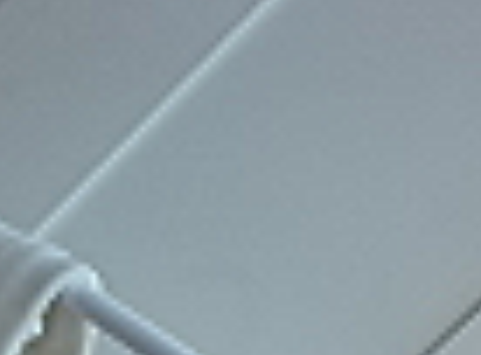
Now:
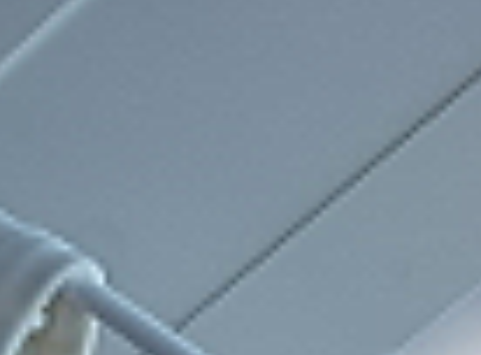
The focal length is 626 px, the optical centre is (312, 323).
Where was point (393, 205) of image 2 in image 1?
out of view
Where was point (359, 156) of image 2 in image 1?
out of view
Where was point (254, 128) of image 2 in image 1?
[269, 333]
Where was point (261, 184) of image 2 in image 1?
out of view
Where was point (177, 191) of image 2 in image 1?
out of view
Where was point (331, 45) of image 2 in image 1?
[351, 236]
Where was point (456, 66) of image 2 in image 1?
out of view
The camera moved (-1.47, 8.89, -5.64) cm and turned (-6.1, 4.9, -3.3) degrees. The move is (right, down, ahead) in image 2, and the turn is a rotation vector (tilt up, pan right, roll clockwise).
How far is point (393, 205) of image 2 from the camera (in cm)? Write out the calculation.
Same point in image 1: out of view, so can't triangulate
Depth ~ 40.0 cm
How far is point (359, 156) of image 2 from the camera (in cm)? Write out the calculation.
Same point in image 1: out of view, so can't triangulate
Depth ~ 39.4 cm
